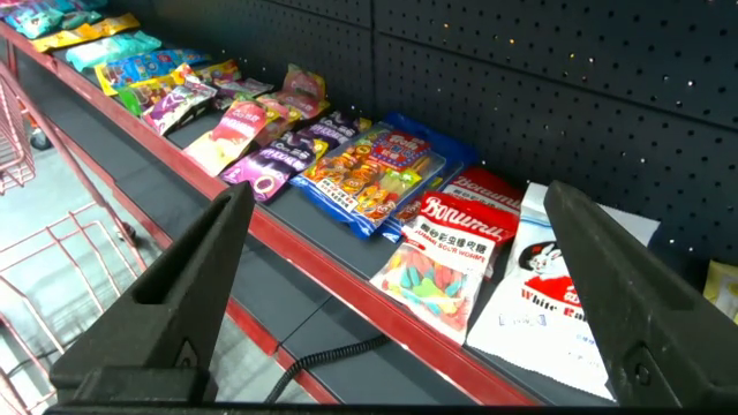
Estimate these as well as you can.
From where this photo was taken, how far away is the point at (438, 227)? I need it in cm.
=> Looks like 47.8 cm.
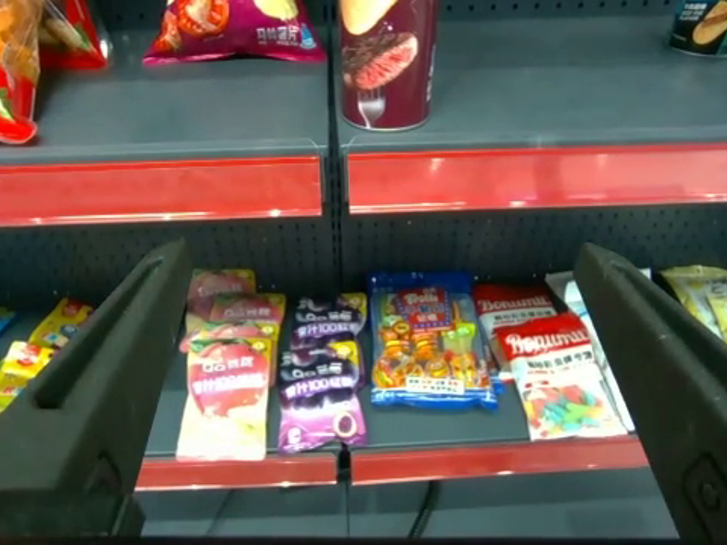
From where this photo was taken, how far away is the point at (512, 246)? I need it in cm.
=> Looks like 78.1 cm.
